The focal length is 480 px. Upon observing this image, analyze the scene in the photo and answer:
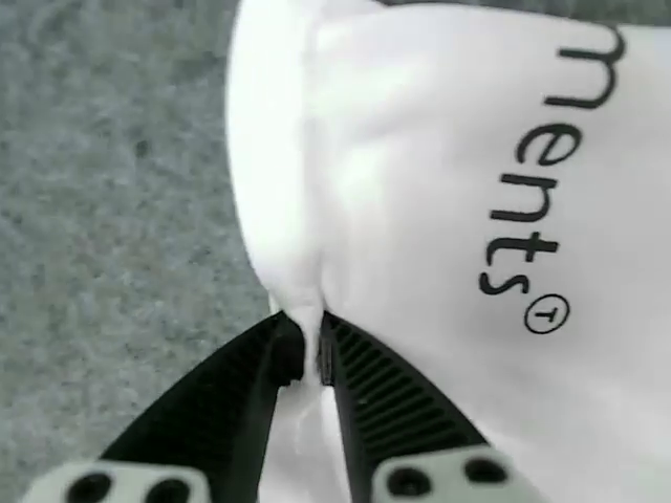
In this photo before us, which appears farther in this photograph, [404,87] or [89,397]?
[89,397]

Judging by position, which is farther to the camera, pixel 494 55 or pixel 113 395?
pixel 113 395

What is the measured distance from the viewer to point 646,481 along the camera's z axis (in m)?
0.131

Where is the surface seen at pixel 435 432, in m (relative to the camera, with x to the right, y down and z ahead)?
(0.020, 0.034, 0.086)

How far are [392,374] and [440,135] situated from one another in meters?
0.053

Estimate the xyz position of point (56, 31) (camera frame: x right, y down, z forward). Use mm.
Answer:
(-56, -45, 100)

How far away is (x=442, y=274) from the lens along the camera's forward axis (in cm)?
11.9

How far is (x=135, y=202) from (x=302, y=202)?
0.039 meters

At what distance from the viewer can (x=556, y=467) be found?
13.2 cm

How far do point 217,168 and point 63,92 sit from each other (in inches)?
1.42

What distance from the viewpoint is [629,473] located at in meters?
0.131

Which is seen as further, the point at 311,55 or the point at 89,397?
the point at 89,397

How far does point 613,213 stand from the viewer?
113 millimetres

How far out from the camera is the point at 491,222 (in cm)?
11.4

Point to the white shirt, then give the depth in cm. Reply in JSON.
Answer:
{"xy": [419, 210], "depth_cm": 11.3}

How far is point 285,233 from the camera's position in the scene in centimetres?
11.2

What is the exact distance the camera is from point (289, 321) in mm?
119

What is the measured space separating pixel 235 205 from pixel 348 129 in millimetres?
32
